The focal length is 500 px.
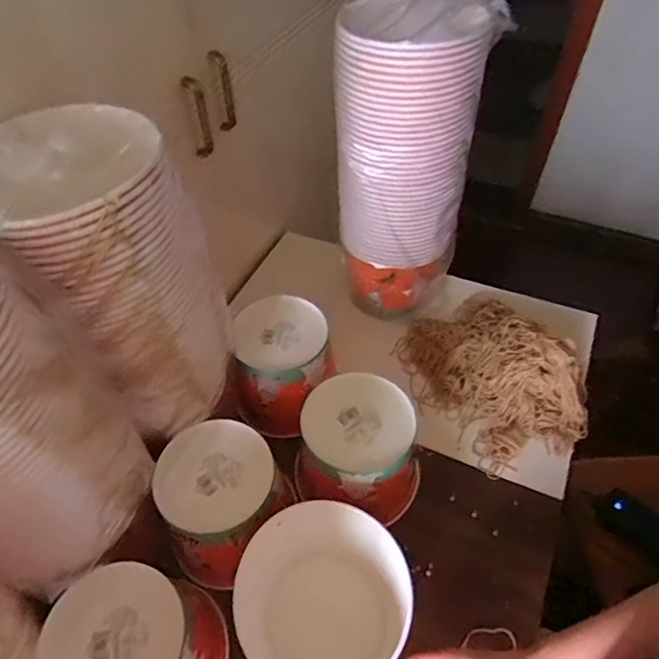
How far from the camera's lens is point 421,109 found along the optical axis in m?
0.59

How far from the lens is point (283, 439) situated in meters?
0.72

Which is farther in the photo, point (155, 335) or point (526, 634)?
point (526, 634)

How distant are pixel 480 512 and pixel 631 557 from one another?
0.45m

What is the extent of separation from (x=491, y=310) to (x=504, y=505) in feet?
1.04

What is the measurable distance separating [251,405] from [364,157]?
0.36 m

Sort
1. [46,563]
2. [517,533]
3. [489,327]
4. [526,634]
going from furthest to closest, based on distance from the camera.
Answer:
[489,327] > [517,533] > [526,634] > [46,563]

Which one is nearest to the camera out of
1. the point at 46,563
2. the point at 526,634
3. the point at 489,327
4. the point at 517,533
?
the point at 46,563

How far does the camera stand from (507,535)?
0.63m

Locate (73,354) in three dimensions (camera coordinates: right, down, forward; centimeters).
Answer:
(-20.3, 2.0, 38.8)

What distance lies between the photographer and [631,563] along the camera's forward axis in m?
0.89

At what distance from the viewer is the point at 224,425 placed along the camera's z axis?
56.3 centimetres

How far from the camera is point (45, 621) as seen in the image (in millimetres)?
434

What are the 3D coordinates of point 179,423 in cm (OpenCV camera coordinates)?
(-16.7, 10.5, 54.7)

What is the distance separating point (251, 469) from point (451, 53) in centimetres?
49.2

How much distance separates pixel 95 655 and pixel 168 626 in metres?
0.07

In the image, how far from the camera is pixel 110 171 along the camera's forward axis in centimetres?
37.5

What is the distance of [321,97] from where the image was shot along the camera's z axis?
2.918 feet

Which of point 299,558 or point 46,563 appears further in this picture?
point 299,558

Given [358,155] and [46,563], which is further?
[358,155]

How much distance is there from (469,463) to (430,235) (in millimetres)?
322

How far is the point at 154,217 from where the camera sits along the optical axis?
0.39 metres

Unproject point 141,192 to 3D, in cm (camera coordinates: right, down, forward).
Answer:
(-13.9, -10.1, 36.5)
